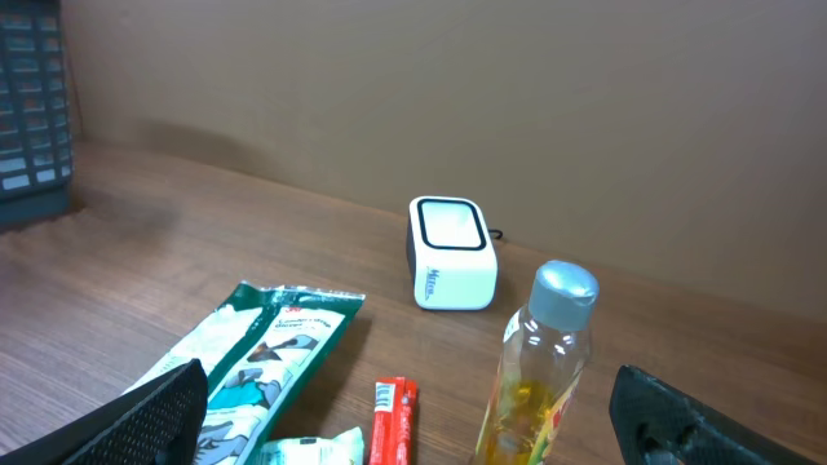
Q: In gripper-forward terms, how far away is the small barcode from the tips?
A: That'd be 17.5 cm.
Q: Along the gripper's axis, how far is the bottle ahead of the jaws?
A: The bottle is 9.4 cm ahead.
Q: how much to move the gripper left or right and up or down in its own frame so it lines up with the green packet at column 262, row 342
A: You'd move 12.1 cm to the left and 15.3 cm down.
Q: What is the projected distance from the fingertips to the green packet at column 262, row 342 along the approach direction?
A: It's 20.0 cm.
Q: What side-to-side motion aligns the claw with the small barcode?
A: Should be 2.0 cm to the left.
